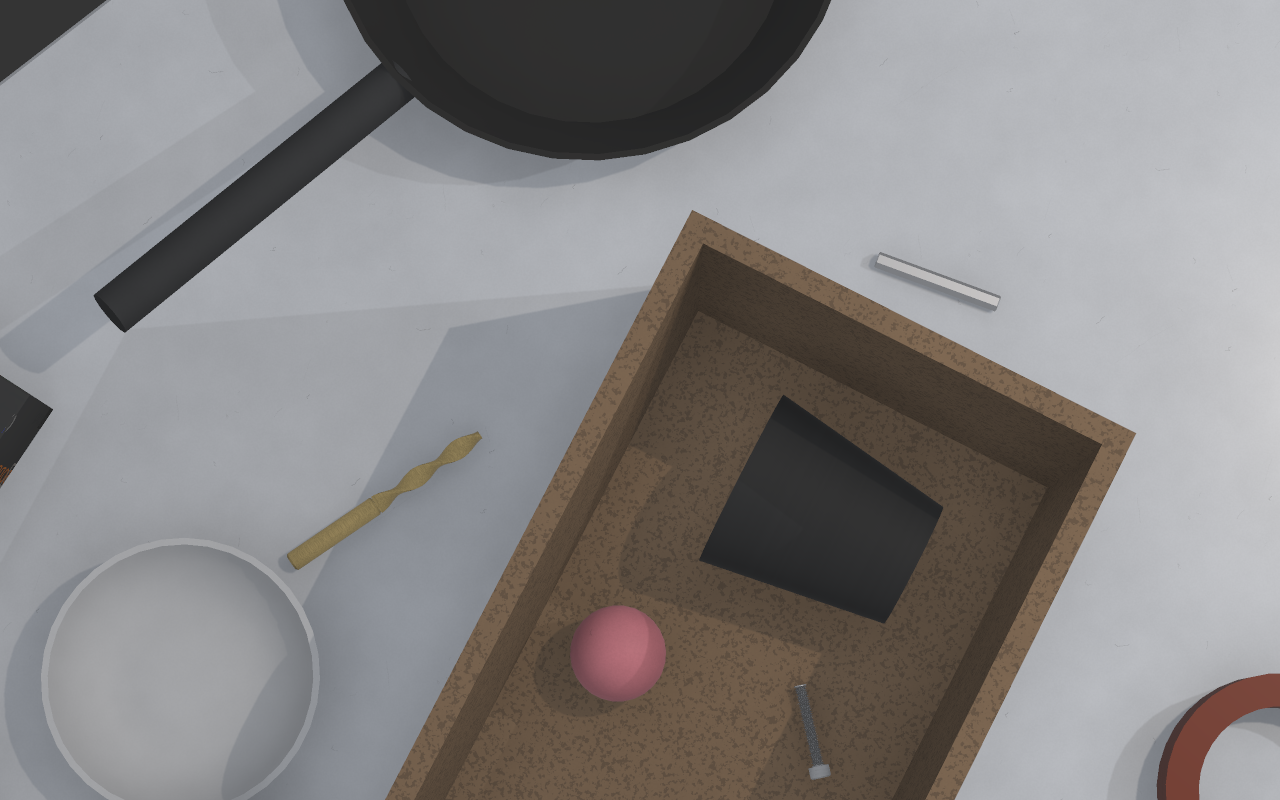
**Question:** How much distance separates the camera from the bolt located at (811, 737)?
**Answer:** 131cm

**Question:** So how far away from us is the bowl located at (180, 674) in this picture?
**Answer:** 132cm

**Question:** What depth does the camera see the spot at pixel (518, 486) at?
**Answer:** 134cm

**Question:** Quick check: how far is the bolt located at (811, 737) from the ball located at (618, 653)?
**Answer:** 10cm

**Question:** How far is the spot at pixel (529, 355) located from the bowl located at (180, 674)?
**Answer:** 22cm

